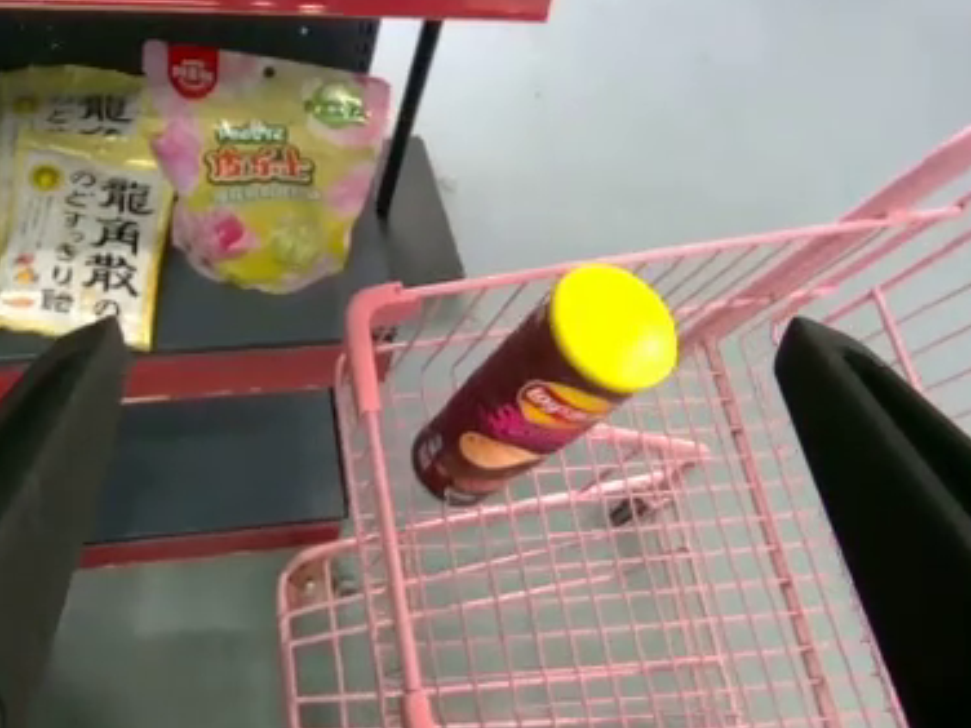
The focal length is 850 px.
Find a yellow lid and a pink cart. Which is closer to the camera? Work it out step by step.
Yellow lid: at (610, 316), depth: about 41.4 cm
Pink cart: at (577, 646), depth: about 116.3 cm
Depths: 41.4 < 116.3
Closer: yellow lid
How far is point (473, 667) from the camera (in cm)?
111.6
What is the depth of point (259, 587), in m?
1.121
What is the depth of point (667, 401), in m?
1.297
